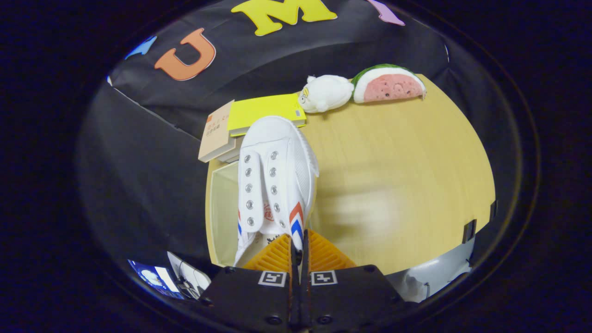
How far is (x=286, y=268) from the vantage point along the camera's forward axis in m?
0.080

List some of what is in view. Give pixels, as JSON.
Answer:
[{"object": "tan box", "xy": [216, 132]}, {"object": "white shoe", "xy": [273, 185]}]
